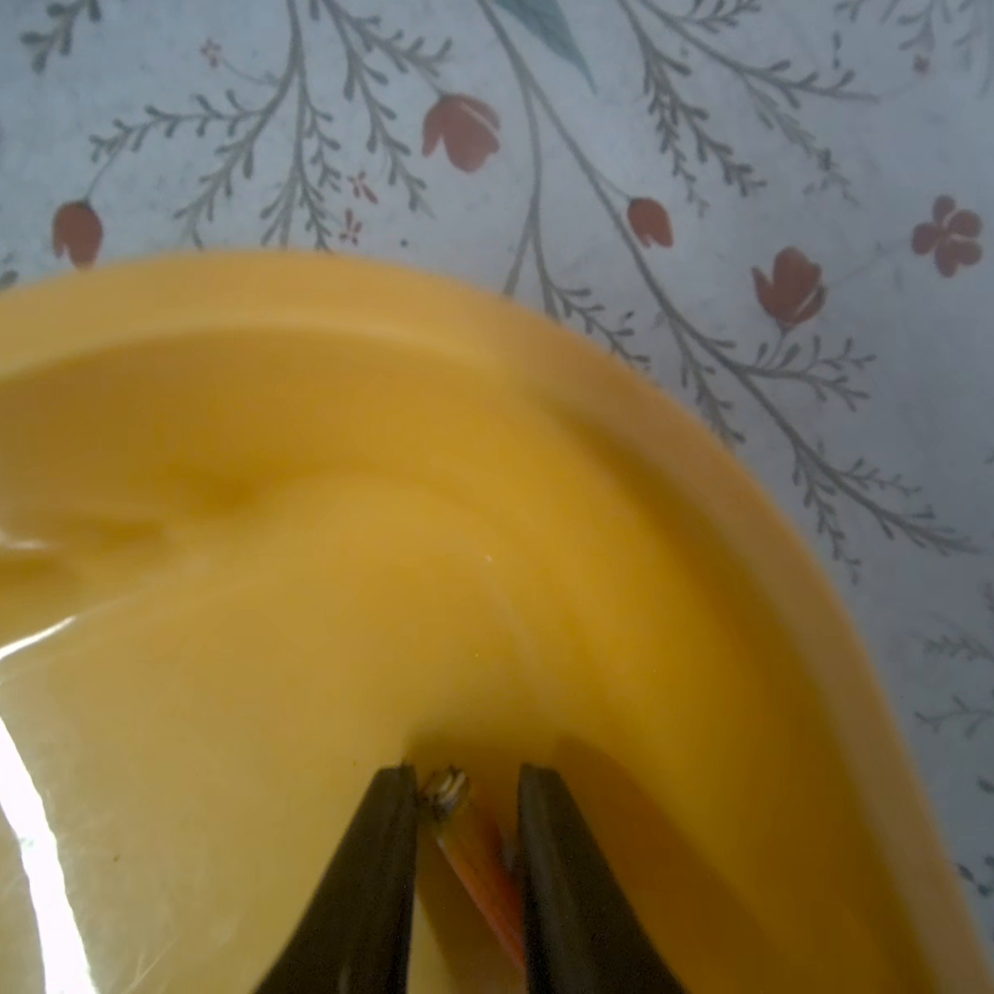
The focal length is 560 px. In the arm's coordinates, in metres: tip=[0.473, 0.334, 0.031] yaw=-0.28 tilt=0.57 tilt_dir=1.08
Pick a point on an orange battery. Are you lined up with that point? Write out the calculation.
Orange battery: pixel (473, 848)
Going straight down, the gripper lands at: (465, 792)
Error right in the image: about 0.002 m
Error up in the image: about -0.010 m
Image right, in the arm's axes = (cos(yaw), sin(yaw)) = (cos(-0.28), sin(-0.28)) = (0.961, -0.276)
Image up, in the arm's axes = (-sin(yaw), cos(yaw)) = (0.276, 0.961)
Move = error right * image right + error up * image up = 0.002 * (0.961, -0.276) + (-0.010) * (0.276, 0.961) = (-0.001, -0.010) m
Target = tip + move = (0.473, 0.334) + (-0.001, -0.010) = (0.472, 0.324) m
Length of the move = sqrt((-0.001)^2 + (-0.010)^2) = 0.010 m
Lined up (within 0.02 m)? 0.010 < 0.02, so yes
